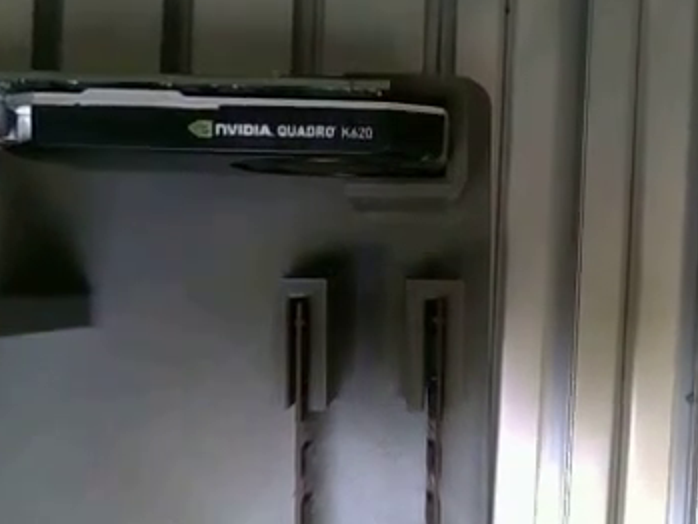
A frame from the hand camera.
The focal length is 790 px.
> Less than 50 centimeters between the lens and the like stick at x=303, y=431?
yes
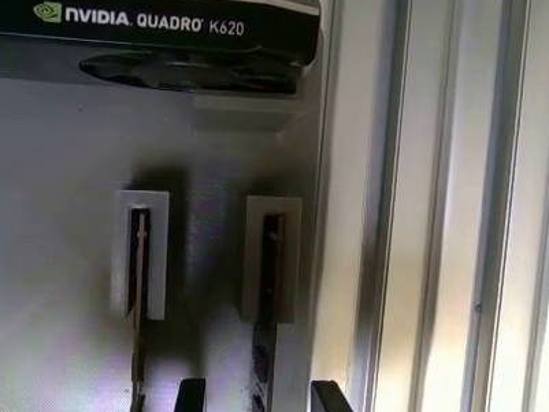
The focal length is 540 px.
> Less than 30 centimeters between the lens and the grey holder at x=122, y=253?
yes
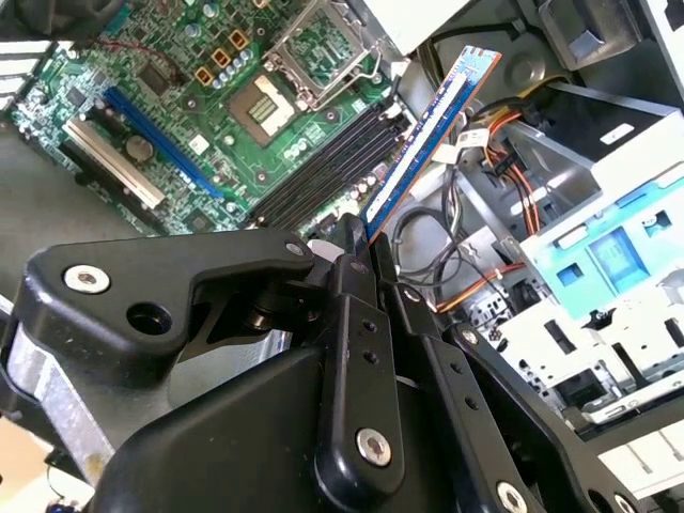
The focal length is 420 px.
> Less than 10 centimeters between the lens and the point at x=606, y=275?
no
